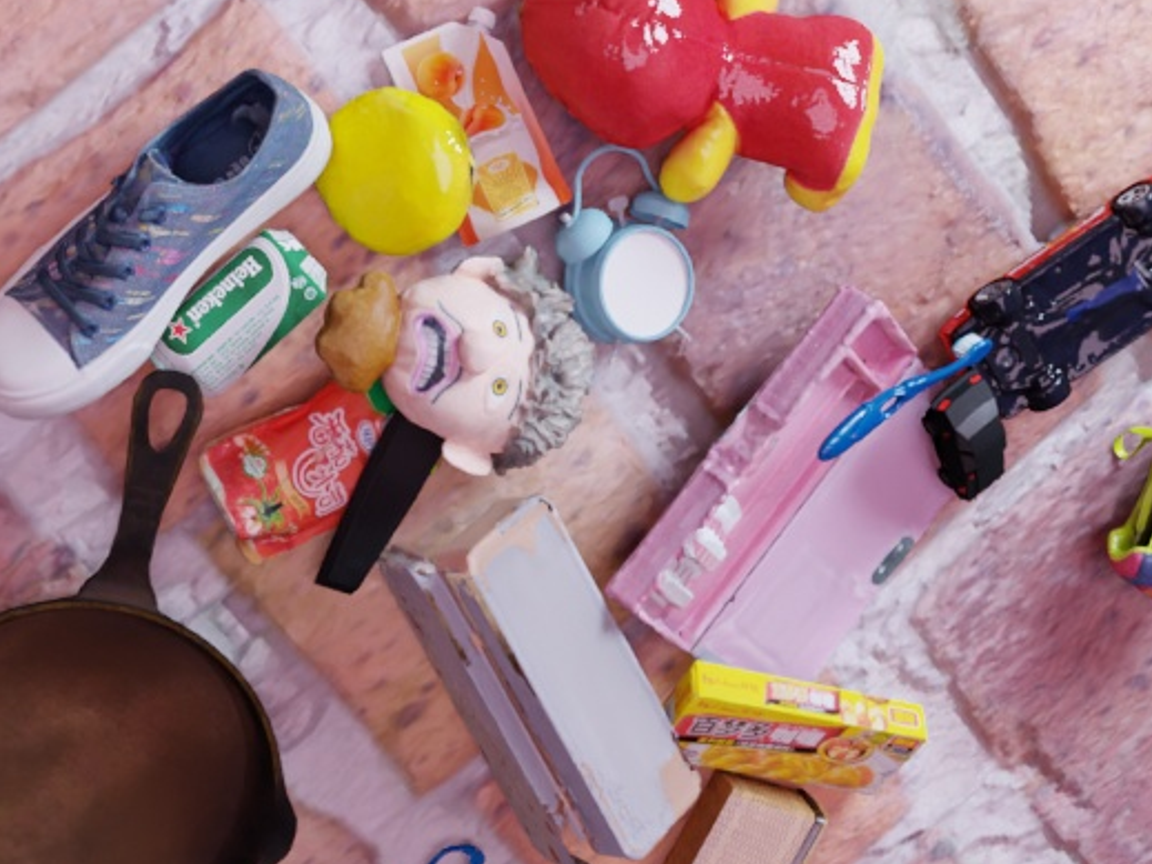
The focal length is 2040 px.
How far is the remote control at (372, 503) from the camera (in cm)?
115.2
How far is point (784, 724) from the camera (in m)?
1.210
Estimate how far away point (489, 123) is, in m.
1.138
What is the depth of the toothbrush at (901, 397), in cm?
119.2
